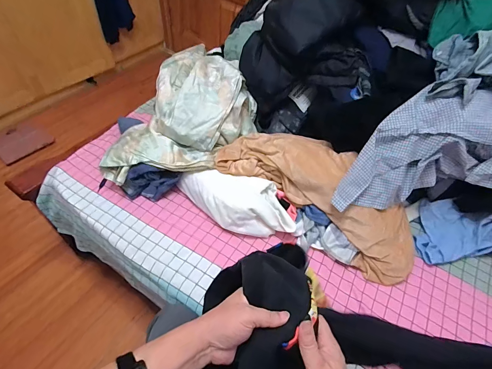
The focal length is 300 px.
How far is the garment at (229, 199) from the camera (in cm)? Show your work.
Endpoints: (180, 190), (286, 210)
Actual span ≈ 28.9 cm
Apparent span = √((286 - 180)² + (210 - 190)²) = 108 px
Distance = focal length × actual span / apparent span = 300 × 28.9 / 108 = 80.3 cm
